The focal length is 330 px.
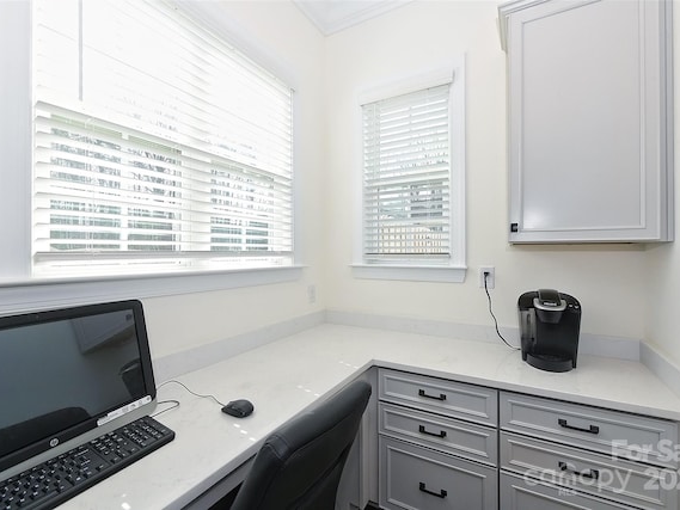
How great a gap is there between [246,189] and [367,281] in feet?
3.27

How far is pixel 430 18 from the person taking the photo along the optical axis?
2006mm

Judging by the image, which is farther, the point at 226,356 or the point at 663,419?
the point at 226,356

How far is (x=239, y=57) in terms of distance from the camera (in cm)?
175

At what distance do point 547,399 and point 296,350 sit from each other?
1.17 meters

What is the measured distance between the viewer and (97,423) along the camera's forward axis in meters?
0.94

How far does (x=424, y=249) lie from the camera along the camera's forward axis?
80.5 inches

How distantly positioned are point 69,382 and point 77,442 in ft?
0.53

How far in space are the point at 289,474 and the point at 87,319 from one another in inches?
29.4

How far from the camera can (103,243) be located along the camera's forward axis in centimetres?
121

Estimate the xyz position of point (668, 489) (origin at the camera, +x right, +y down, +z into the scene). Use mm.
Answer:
(1104, 786, 1050)

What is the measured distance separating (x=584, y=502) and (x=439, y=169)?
1.69 meters

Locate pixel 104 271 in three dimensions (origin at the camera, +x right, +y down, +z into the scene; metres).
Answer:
(-0.85, 0.06, 1.22)

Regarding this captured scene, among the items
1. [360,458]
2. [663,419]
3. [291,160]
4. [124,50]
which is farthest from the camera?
[291,160]

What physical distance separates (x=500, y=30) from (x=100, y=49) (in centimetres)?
176

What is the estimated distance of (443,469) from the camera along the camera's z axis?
145cm

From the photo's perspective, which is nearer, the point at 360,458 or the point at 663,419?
the point at 663,419

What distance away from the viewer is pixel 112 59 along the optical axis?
1.24 meters

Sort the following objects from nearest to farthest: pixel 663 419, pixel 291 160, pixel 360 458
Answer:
pixel 663 419 → pixel 360 458 → pixel 291 160

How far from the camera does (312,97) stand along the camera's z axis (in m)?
2.30

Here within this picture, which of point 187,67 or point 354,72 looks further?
point 354,72

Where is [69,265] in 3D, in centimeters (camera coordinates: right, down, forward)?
(-91, 4, 114)

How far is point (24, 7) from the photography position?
3.34 ft
